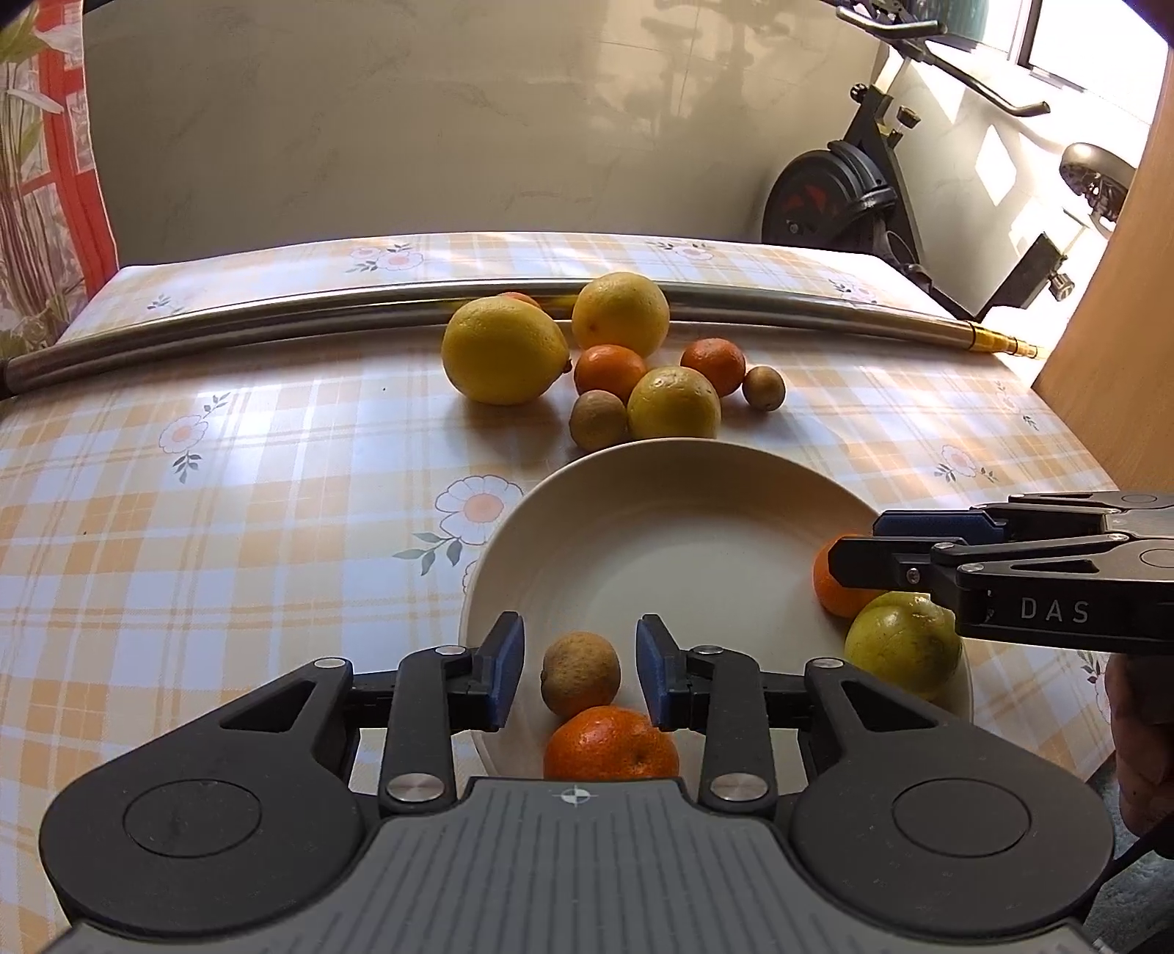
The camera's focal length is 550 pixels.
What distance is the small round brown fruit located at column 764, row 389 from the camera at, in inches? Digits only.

11.7

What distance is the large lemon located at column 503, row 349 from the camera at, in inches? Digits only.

10.0

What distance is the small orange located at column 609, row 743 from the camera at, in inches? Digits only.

5.4

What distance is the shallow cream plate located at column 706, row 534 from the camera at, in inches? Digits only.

9.4

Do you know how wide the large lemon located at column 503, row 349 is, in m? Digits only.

0.064

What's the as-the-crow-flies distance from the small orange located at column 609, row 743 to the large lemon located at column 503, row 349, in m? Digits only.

0.185

